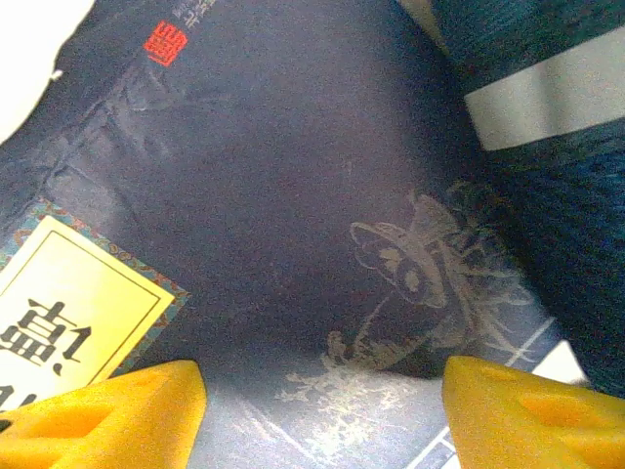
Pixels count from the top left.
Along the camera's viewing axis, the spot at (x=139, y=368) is 9.4cm out.
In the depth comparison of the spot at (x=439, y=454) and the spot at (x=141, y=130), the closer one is the spot at (x=141, y=130).
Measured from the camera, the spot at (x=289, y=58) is 8.3cm away.
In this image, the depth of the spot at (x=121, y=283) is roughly 9.0cm.
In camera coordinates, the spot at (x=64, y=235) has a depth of 8.6cm.
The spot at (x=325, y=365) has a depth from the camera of 10.0cm.
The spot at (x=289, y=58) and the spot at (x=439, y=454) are 11.3cm apart.
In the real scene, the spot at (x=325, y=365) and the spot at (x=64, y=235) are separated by 7.0cm, point to point.
